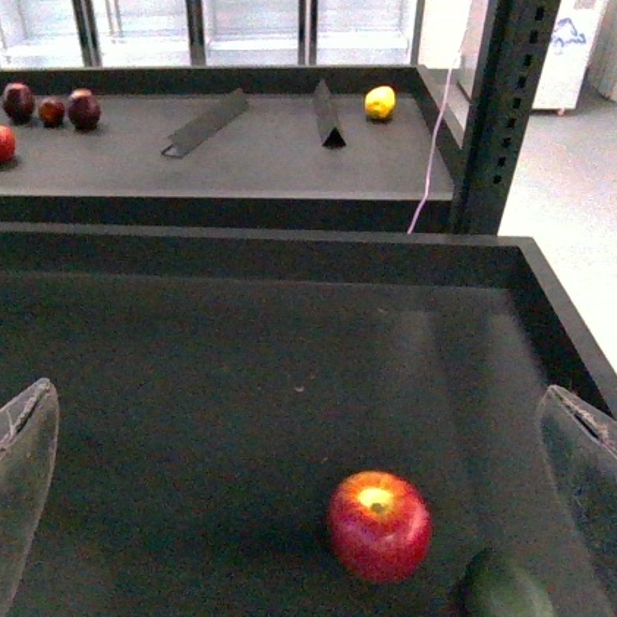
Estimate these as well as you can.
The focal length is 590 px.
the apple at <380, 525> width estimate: 7.9 centimeters.
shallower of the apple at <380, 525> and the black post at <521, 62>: The apple.
